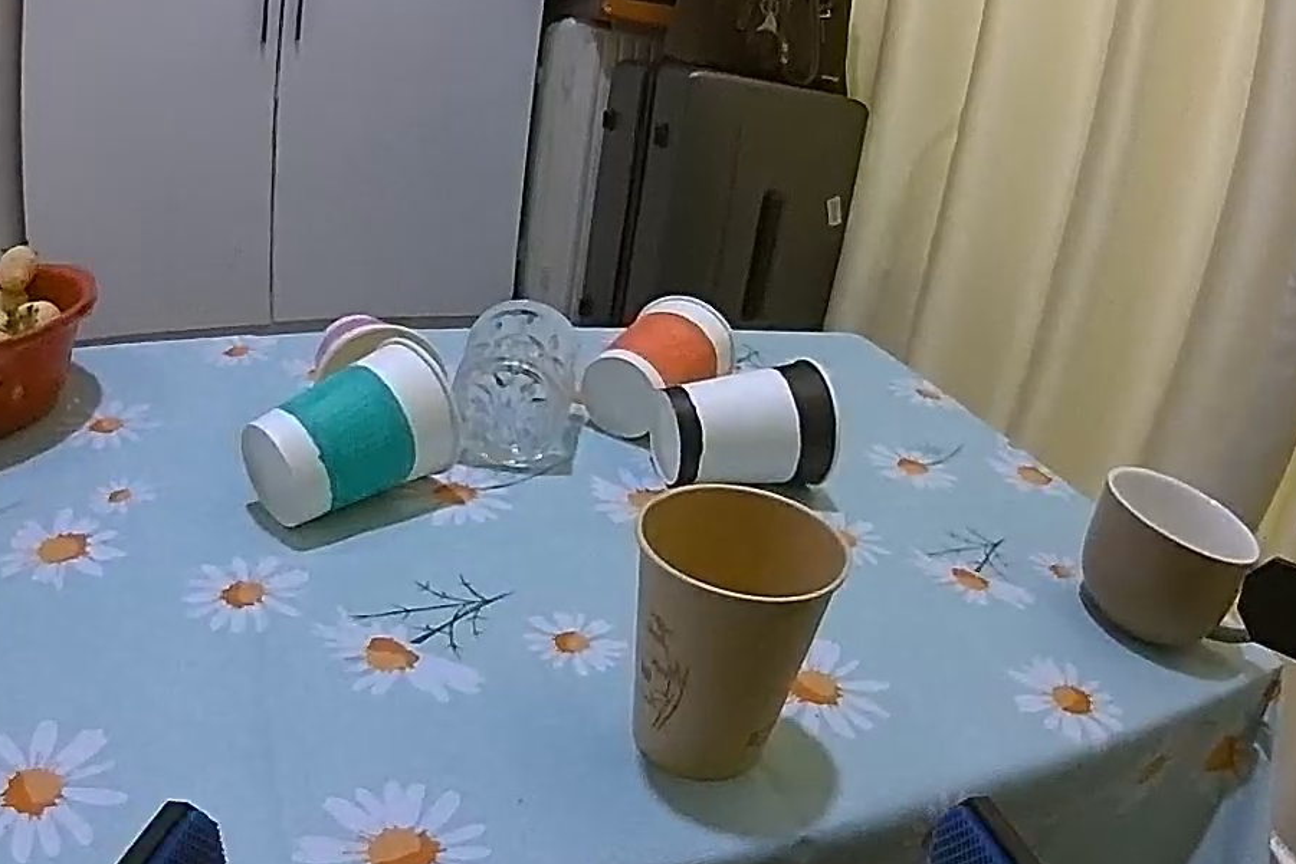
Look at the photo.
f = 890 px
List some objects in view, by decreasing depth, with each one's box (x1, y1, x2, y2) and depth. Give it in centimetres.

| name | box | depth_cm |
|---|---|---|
| dark gray suitcase | [580, 63, 866, 329] | 130.0 |
| orange and white cup | [581, 295, 735, 438] | 53.4 |
| clear glass cup | [453, 300, 578, 473] | 46.7 |
| black and white cup | [650, 359, 839, 486] | 46.7 |
| teal and white cup | [240, 336, 457, 528] | 40.7 |
| white ceramic mug | [1082, 467, 1260, 647] | 38.1 |
| brown paper cup | [633, 484, 849, 781] | 31.6 |

